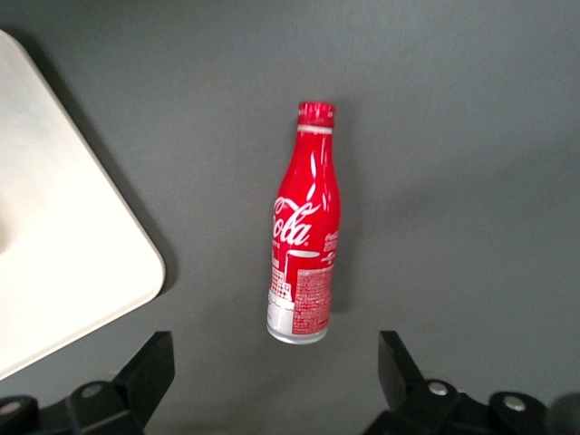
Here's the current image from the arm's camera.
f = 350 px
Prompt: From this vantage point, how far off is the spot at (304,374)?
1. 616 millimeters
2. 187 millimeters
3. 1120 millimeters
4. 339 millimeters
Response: 4. 339 millimeters

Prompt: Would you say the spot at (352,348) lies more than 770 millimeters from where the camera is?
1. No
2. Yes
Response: 1. No

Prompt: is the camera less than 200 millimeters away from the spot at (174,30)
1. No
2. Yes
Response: 1. No

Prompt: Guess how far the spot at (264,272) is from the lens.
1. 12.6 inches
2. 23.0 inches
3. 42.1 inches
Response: 1. 12.6 inches

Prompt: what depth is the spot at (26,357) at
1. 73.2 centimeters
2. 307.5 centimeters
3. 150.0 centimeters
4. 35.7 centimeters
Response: 4. 35.7 centimeters

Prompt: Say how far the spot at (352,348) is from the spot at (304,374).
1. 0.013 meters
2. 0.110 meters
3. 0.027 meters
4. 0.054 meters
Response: 4. 0.054 meters

